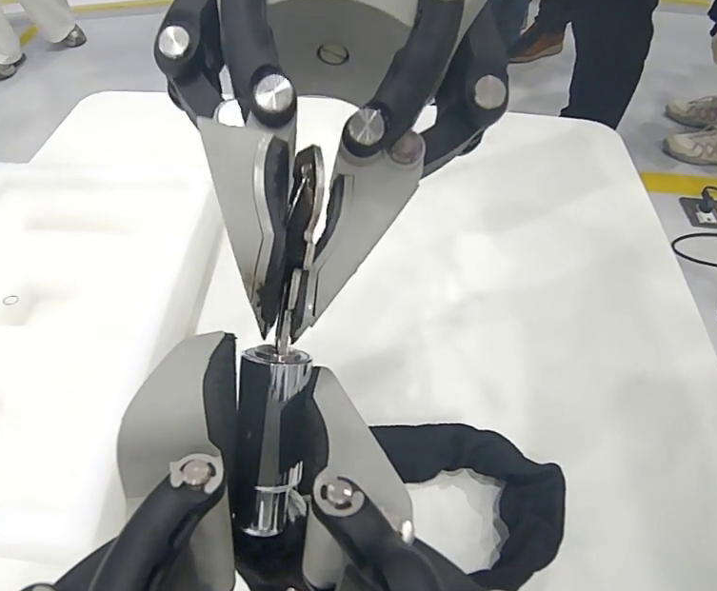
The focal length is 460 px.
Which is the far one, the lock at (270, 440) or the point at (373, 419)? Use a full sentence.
When the lock at (270, 440) and the point at (373, 419) are compared by camera distance, the farther is the point at (373, 419).
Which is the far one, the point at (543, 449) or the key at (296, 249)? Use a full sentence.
When the point at (543, 449) and the key at (296, 249) are compared by camera distance, the farther is the point at (543, 449).
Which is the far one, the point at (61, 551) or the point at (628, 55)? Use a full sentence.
When the point at (61, 551) and the point at (628, 55) are compared by camera distance, the farther is the point at (628, 55).
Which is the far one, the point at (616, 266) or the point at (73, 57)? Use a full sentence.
When the point at (616, 266) and the point at (73, 57) are compared by camera distance, the farther is the point at (73, 57).
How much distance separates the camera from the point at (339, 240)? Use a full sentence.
The distance from the camera to the point at (339, 240) is 111mm.
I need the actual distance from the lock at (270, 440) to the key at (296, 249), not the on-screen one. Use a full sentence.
The Euclidean distance from the lock at (270, 440) to the key at (296, 249) measures 47mm.
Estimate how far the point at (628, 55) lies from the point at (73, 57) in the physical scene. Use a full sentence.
Measured in 3D, the distance from the point at (73, 57) to the point at (628, 55) is 2321mm.
